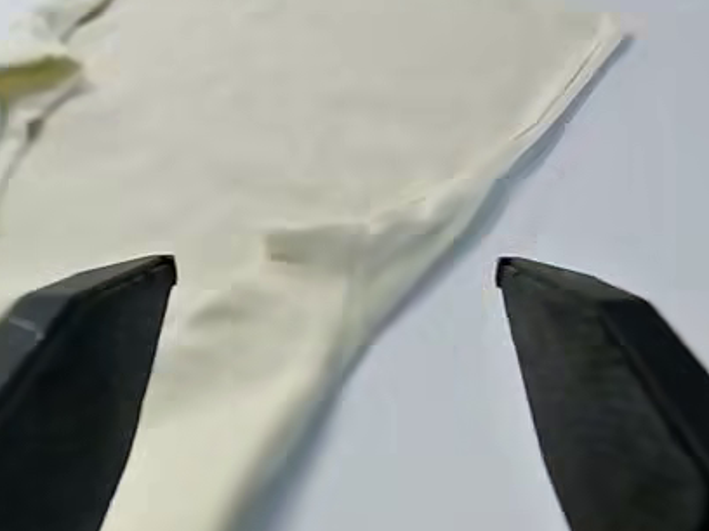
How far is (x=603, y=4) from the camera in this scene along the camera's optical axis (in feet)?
1.111

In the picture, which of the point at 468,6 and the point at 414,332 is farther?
the point at 468,6

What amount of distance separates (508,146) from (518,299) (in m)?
0.195

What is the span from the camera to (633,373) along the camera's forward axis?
0.207ft

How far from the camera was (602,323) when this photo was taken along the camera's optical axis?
0.069 metres

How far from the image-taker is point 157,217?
236 mm

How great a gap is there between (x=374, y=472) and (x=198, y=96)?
0.209 metres

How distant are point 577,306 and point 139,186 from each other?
220 mm

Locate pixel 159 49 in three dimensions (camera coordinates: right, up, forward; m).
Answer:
(-0.113, 0.126, 0.297)

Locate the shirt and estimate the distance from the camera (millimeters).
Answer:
(310, 70), 296 millimeters

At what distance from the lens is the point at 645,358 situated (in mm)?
63

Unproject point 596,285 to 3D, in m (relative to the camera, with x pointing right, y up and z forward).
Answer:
(0.036, -0.003, 0.080)

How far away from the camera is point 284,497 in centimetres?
18.3

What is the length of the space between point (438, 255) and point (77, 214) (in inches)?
6.44

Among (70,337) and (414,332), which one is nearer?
(70,337)

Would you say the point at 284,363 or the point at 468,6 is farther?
the point at 468,6

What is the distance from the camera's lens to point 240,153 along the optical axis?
10.24 inches

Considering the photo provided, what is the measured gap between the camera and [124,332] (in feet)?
0.267
